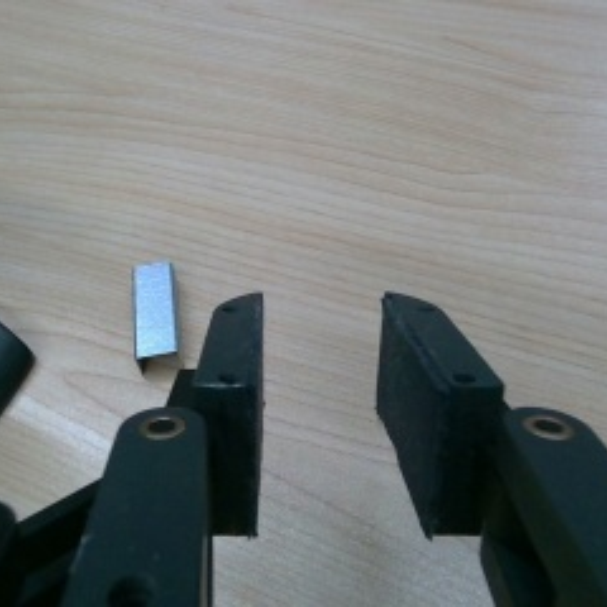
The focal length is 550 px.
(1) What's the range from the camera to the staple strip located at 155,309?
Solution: 6.5 inches
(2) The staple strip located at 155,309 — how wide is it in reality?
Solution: 0.5 inches
